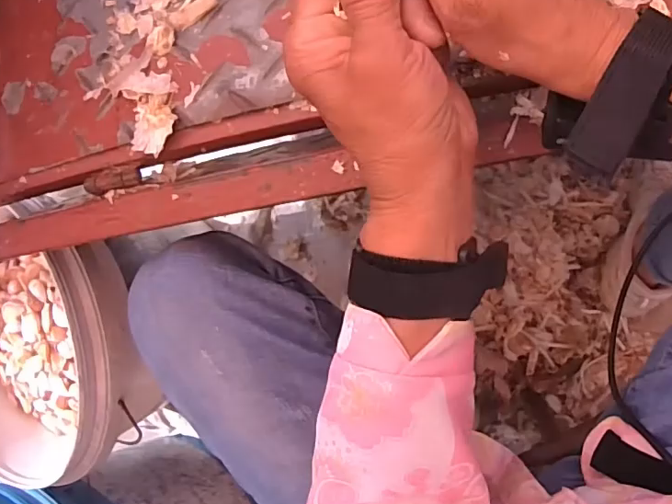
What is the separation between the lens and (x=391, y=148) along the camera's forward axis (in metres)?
0.209

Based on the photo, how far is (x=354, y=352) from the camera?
0.247 m

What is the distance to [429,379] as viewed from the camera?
240mm

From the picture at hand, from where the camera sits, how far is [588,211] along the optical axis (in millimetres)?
619

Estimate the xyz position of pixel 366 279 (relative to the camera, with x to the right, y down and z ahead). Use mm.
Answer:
(13, 12, 239)

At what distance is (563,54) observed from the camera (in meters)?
0.191

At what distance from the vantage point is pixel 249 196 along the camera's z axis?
32.9 centimetres

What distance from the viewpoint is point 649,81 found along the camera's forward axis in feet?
0.580

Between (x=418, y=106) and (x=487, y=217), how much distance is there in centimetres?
47.0

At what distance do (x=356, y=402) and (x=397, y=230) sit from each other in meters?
0.080

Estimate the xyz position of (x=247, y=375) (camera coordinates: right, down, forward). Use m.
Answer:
(-0.059, 0.079, 0.355)

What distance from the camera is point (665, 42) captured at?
17.6 cm

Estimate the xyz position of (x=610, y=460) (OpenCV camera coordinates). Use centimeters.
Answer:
(16.6, 13.9, 31.5)

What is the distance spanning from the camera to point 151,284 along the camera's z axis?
0.362m
